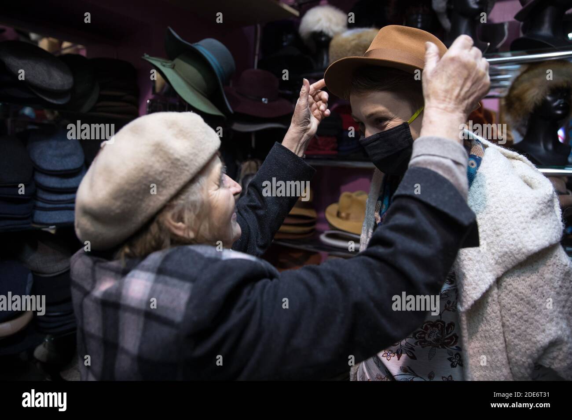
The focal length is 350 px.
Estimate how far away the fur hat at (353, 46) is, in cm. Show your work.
Edge pixels: (329, 46), (377, 32)
True size ~ 30.6 cm
Apparent size = sqrt((377 - 329)**2 + (46 - 32)**2) = 50 px
Distance = focal length * true size / apparent size = 350 * 30.6 / 50 = 214.2 cm
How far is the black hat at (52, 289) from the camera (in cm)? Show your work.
Edge pixels: (32, 287), (70, 287)
True size ~ 22.6 cm
Apparent size = 70 - 32 = 38 px
Distance = focal length * true size / apparent size = 350 * 22.6 / 38 = 208.2 cm
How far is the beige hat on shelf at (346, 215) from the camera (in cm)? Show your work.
Edge pixels: (357, 190), (357, 234)
True size ~ 30.7 cm
Apparent size = 234 - 190 = 44 px
Distance = focal length * true size / apparent size = 350 * 30.7 / 44 = 244.2 cm
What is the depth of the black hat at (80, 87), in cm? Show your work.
Edge pixels: (77, 54), (84, 113)
True size ~ 37.5 cm
Apparent size = sqrt((84 - 77)**2 + (113 - 54)**2) = 59 px
Distance = focal length * true size / apparent size = 350 * 37.5 / 59 = 222.5 cm
